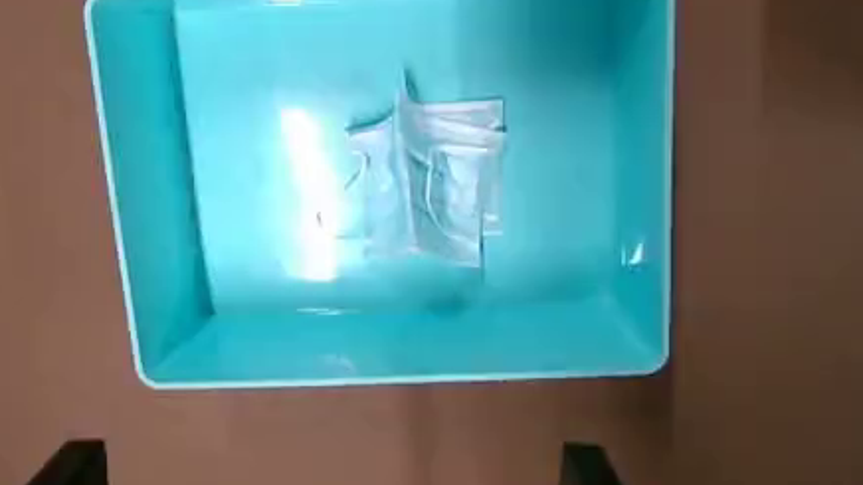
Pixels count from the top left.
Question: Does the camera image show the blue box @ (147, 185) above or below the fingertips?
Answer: In the camera image, the blue box @ (147, 185) is above the fingertips.

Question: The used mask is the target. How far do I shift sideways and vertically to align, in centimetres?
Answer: 3.7 cm to the right and 1.7 cm up.

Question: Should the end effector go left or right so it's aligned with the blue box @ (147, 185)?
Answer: Looks like left.

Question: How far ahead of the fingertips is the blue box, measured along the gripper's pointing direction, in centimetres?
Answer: Around 33.4 cm forward.

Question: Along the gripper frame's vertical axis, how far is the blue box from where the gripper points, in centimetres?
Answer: It's 2.2 cm up.

